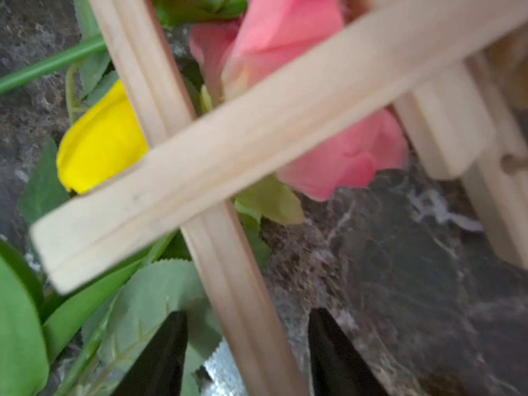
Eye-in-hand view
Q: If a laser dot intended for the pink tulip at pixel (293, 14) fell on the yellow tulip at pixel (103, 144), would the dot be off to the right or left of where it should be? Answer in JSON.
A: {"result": "left"}
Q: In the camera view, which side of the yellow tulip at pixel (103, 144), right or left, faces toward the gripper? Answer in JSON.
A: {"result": "right"}
